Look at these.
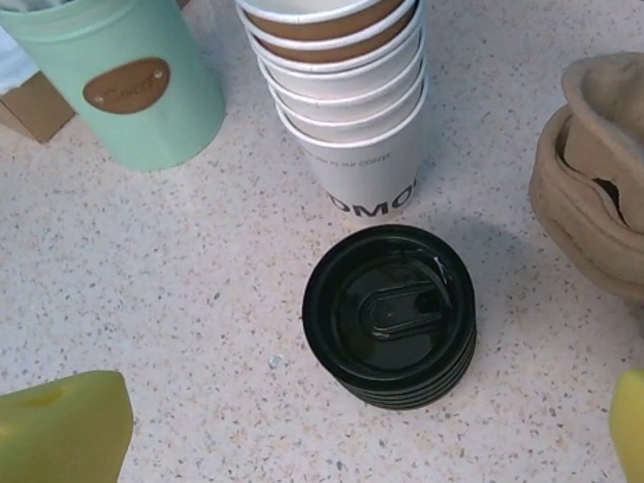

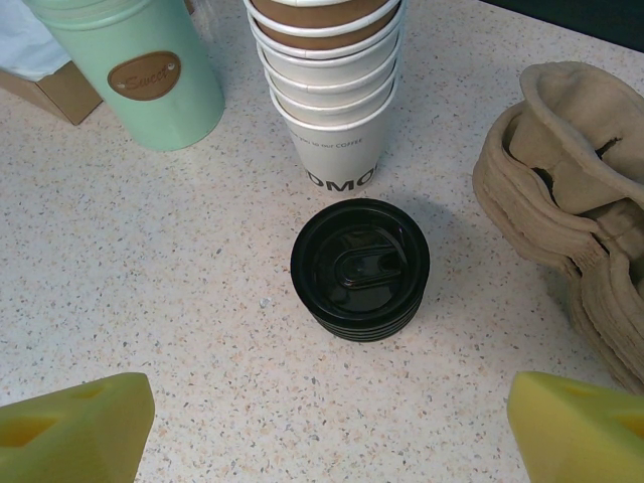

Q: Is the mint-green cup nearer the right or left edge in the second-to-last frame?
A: left
